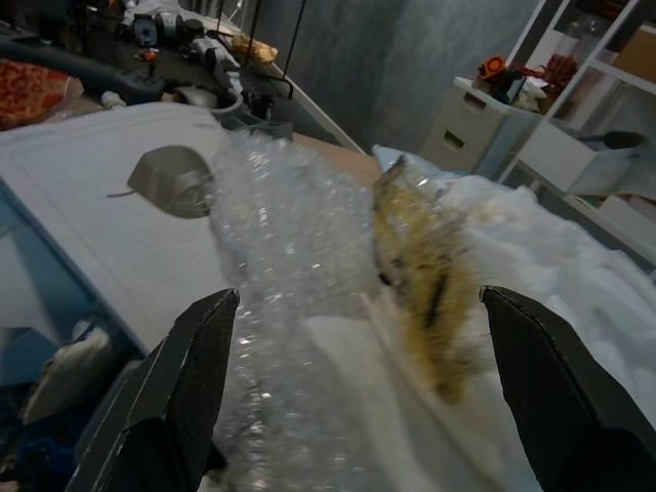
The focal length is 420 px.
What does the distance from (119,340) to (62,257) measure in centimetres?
3.5

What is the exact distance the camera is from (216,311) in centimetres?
9.4

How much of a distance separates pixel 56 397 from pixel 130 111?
0.377 ft

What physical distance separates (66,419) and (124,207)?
0.07 meters

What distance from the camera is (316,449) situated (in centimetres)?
11.5

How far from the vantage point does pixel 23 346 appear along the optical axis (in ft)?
0.44

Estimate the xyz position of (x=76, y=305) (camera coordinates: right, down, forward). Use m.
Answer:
(-0.084, 0.023, 0.141)

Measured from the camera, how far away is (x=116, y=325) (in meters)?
0.14

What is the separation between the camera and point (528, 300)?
0.10m

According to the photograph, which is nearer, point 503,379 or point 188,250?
point 503,379

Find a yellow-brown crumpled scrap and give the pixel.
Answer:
(426, 281)

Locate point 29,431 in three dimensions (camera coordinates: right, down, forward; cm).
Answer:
(-9.9, 6.5, 14.0)

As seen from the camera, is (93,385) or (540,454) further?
(93,385)

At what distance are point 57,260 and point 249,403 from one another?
0.275 ft

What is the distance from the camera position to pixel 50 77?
305 millimetres

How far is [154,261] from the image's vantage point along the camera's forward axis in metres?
0.14

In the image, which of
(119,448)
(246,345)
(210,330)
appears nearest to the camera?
(119,448)

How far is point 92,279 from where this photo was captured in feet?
0.41
